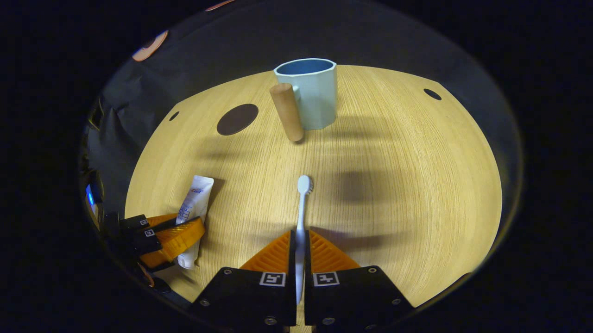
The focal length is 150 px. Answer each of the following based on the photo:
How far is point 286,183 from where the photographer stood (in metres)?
0.189

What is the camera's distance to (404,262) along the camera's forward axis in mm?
111

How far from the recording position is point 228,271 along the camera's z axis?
0.200ft

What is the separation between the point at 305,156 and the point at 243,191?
0.102 metres

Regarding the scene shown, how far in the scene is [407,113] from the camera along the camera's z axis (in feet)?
0.671

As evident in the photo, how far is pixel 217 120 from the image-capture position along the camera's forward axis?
287mm

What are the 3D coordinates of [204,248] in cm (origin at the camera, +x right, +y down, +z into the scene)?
(-14.0, 13.3, 16.2)

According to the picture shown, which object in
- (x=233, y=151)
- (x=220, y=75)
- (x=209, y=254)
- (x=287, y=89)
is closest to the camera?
(x=287, y=89)

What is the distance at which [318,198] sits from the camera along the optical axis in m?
0.173

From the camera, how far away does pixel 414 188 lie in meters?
0.153

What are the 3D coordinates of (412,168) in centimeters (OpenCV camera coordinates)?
(16.4, -0.3, 16.5)

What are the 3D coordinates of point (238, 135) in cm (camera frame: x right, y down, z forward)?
(-10.7, -7.1, 24.7)

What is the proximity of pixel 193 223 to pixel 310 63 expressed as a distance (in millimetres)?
293

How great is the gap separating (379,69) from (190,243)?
609 millimetres

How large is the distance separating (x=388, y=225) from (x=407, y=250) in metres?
0.052

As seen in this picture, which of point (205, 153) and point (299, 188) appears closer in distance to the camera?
point (299, 188)

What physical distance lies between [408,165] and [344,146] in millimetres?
101

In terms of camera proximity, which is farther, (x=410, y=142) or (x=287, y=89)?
(x=410, y=142)

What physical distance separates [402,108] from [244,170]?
314 millimetres

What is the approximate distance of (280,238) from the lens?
0.402 ft

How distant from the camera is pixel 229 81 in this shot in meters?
0.381

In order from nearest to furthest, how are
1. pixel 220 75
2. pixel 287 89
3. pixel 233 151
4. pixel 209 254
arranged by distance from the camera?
1. pixel 287 89
2. pixel 209 254
3. pixel 233 151
4. pixel 220 75

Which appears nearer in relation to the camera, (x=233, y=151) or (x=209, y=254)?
(x=209, y=254)
